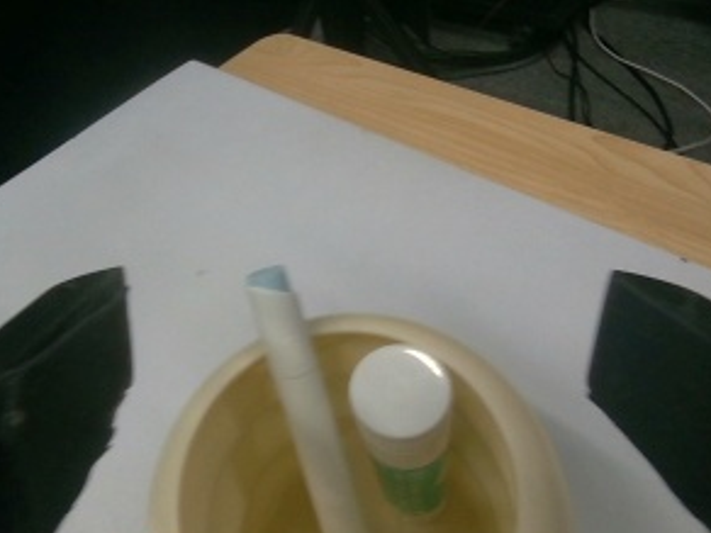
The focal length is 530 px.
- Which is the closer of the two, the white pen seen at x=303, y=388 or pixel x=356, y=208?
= white pen seen at x=303, y=388
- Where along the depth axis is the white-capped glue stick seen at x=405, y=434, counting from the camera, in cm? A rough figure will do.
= 13
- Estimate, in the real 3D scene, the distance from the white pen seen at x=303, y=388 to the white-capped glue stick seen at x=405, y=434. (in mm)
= 28
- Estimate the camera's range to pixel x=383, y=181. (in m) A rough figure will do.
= 0.33
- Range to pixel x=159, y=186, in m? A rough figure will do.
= 0.35
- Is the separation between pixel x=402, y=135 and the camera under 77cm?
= Yes
